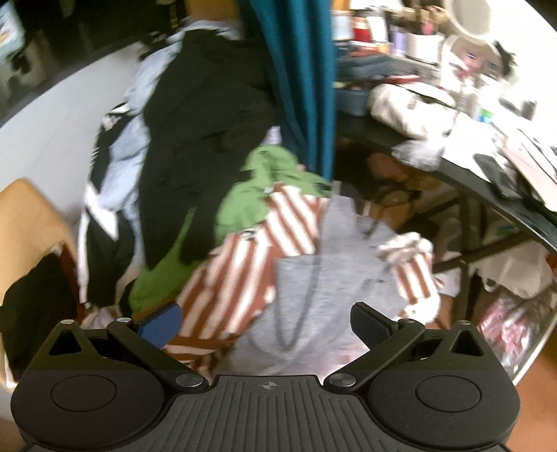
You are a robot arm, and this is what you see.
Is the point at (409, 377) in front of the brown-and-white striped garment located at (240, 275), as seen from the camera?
yes
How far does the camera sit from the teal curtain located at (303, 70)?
I'd estimate 459 millimetres.
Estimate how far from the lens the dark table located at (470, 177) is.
I'd estimate 437 millimetres.
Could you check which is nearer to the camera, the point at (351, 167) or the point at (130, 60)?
The point at (351, 167) is the nearer one.
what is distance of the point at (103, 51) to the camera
Its depth is about 1146 millimetres.
